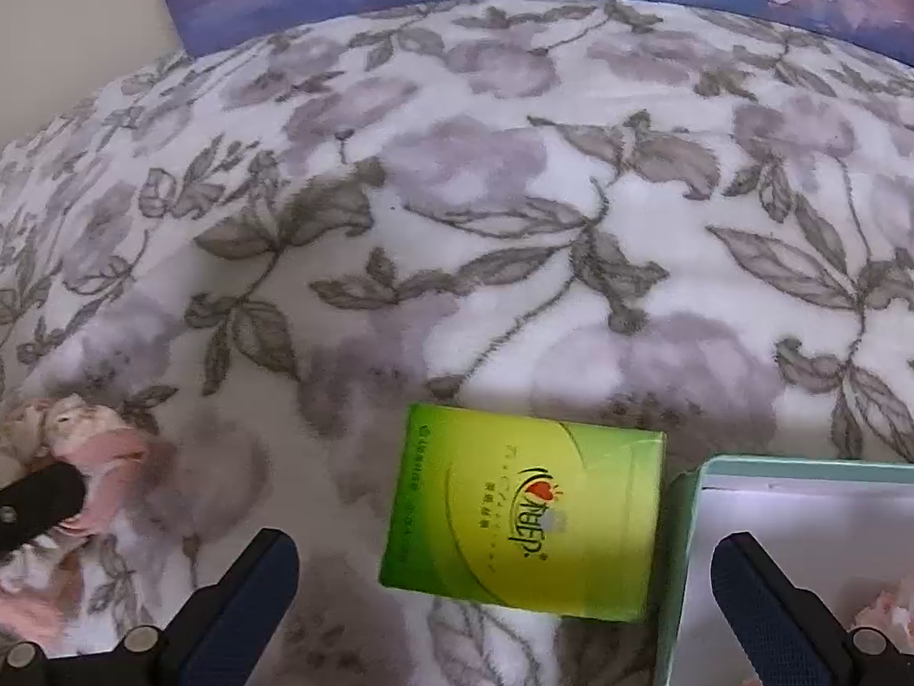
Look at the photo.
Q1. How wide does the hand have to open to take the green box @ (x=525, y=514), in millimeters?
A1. Somewhere near 62 millimeters.

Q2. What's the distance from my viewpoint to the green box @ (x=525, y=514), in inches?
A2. About 4.4 inches from the camera.

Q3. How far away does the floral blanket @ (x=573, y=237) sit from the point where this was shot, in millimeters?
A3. Looks like 163 millimeters.

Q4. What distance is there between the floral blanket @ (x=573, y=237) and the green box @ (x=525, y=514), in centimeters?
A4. Close to 9.7 centimeters.

